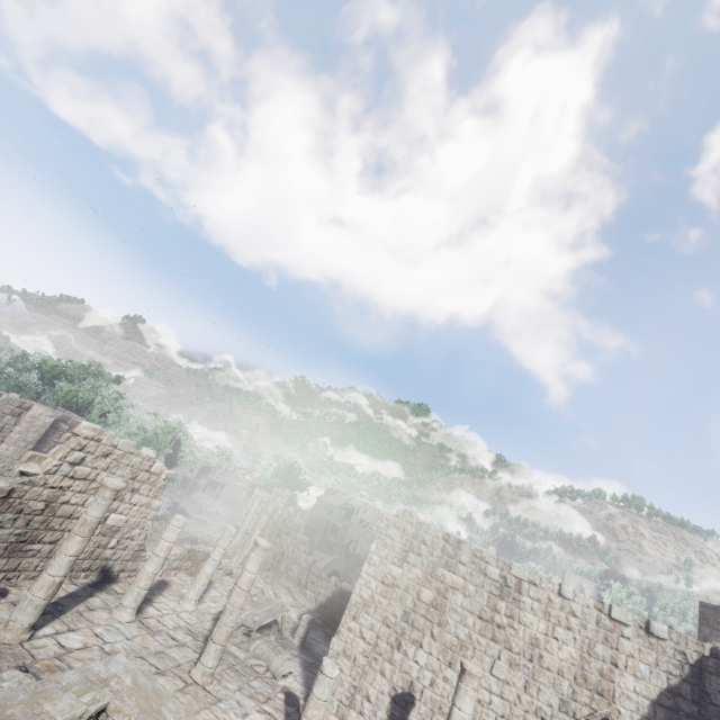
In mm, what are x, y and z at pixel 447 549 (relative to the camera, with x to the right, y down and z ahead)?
(3186, 6928, 13156)

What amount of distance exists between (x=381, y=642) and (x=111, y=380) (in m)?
46.7

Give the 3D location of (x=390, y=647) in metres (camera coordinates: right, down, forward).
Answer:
(1.04, 9.71, 12.16)

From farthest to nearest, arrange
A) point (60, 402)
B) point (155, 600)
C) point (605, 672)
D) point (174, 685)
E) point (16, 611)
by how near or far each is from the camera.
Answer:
point (60, 402) → point (155, 600) → point (605, 672) → point (174, 685) → point (16, 611)

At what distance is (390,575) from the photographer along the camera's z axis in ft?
42.0

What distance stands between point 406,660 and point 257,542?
6.30 meters

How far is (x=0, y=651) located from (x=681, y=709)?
17.6 m

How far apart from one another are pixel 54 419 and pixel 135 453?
1260 cm

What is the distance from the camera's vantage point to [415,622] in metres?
12.3

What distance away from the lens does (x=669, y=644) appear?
10.8 m

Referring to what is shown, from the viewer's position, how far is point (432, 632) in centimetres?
1209

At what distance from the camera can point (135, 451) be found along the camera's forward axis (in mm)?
13625

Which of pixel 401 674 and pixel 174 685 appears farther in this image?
pixel 401 674

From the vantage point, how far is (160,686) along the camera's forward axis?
901cm

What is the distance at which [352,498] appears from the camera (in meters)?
74.6

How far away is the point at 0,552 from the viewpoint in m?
10.5

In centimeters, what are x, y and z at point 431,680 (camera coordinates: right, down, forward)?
(229, 1025, 1152)

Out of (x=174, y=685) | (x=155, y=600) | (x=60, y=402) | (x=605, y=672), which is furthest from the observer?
(x=60, y=402)

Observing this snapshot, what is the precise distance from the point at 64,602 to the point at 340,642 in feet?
29.0

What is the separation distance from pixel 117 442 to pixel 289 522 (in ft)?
47.6

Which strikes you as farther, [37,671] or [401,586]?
[401,586]

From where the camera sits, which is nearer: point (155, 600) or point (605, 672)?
point (605, 672)

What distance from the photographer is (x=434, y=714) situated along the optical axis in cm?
1112
